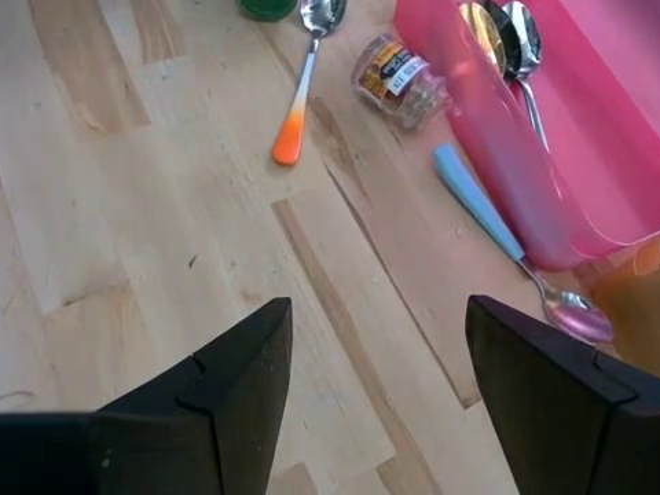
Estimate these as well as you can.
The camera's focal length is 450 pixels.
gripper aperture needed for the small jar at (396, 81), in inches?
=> 1.6 in
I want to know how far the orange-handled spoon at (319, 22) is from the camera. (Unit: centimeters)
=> 32.7 cm
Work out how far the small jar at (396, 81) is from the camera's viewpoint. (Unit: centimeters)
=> 28.0 cm
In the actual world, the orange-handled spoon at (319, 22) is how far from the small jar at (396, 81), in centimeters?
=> 9.2 cm
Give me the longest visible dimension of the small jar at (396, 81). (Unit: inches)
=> 2.4 in
